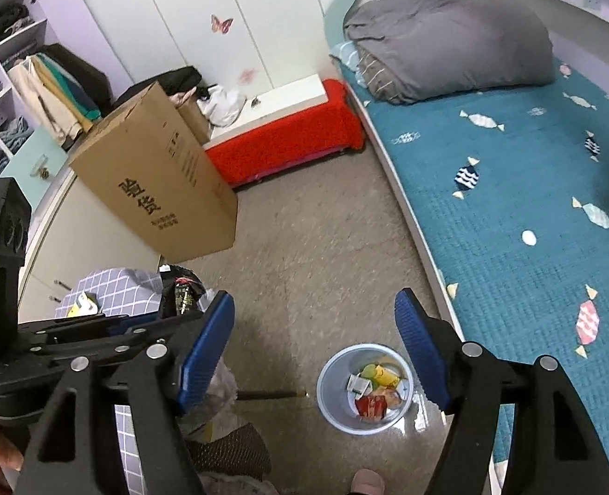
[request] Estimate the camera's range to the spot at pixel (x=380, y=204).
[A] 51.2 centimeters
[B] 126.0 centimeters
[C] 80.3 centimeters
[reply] B
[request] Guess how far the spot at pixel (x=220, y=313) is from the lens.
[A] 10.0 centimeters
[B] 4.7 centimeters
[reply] A
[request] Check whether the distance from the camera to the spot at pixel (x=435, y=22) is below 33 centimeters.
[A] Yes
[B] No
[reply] B
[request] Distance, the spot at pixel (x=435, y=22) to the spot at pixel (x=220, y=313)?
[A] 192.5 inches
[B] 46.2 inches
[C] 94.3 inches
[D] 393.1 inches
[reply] B
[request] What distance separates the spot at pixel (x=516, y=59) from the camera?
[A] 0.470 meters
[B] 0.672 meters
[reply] B
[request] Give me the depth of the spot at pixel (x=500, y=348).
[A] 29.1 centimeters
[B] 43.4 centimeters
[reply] B
